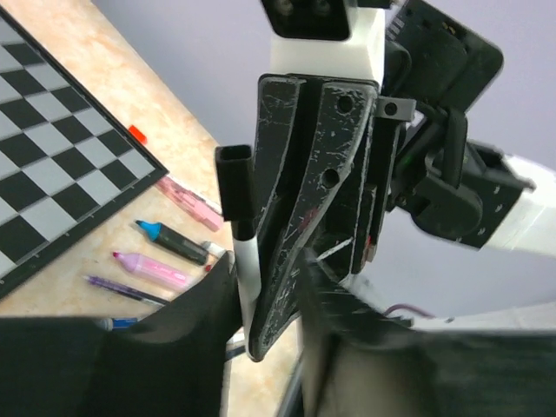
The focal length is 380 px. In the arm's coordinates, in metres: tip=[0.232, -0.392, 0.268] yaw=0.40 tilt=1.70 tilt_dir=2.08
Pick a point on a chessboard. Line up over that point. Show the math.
Chessboard: pixel (22, 165)
Where the gripper would land: (262, 261)
Error right in the picture ≈ -0.124 m
Error up in the picture ≈ 0.198 m
Picture right, in the arm's axes = (cos(yaw), sin(yaw)) = (cos(0.40), sin(0.40)) = (0.921, 0.389)
Picture up, in the arm's axes = (-sin(yaw), cos(yaw)) = (-0.389, 0.921)
Move = error right × picture right + error up × picture up = -0.124 × (0.921, 0.389) + 0.198 × (-0.389, 0.921) = (-0.191, 0.134) m
Goal = tip + move = (0.232, -0.392) + (-0.191, 0.134) = (0.041, -0.258) m
Length of the move = √((-0.191)² + 0.134²) = 0.233 m
Lined up already (within 0.02 m)? 0.233 ≥ 0.02, so no
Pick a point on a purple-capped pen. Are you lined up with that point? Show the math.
Purple-capped pen: pixel (106, 284)
Where the gripper would land: (262, 261)
Error right in the picture ≈ -0.004 m
Error up in the picture ≈ 0.130 m, after correcting for the viewing angle (in raw pixels, the point is below the landing spot)
Picture right, in the arm's axes = (cos(yaw), sin(yaw)) = (cos(0.40), sin(0.40)) = (0.921, 0.389)
Picture up, in the arm's axes = (-sin(yaw), cos(yaw)) = (-0.389, 0.921)
Move = error right × picture right + error up × picture up = -0.004 × (0.921, 0.389) + 0.130 × (-0.389, 0.921) = (-0.054, 0.118) m
Goal = tip + move = (0.232, -0.392) + (-0.054, 0.118) = (0.178, -0.274) m
Length of the move = √((-0.054)² + 0.118²) = 0.130 m
Lined up (within 0.02 m)? 0.130 ≥ 0.02, so no
